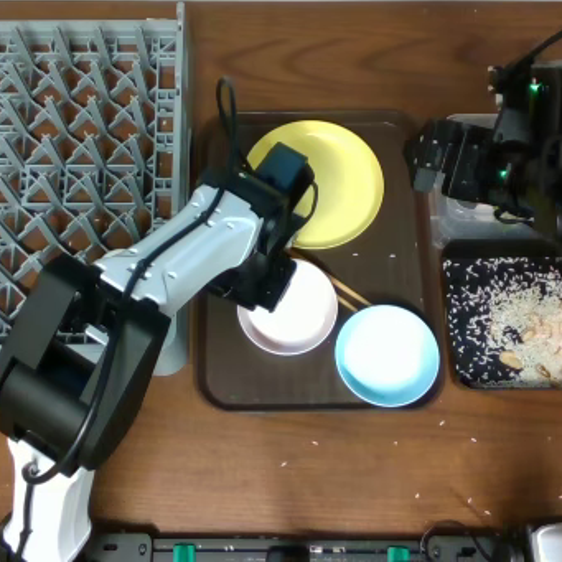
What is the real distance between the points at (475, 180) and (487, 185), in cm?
1.6
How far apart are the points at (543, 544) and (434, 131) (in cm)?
37.8
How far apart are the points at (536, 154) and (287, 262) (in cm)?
29.7
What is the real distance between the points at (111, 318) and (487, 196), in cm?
36.5
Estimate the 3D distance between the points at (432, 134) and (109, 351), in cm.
36.7
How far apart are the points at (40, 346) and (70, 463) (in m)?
0.084
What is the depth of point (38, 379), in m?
0.506
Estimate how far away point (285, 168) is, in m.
0.739
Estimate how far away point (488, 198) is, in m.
0.682
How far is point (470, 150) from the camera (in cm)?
67.3
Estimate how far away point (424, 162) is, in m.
0.686
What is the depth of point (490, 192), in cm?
66.8
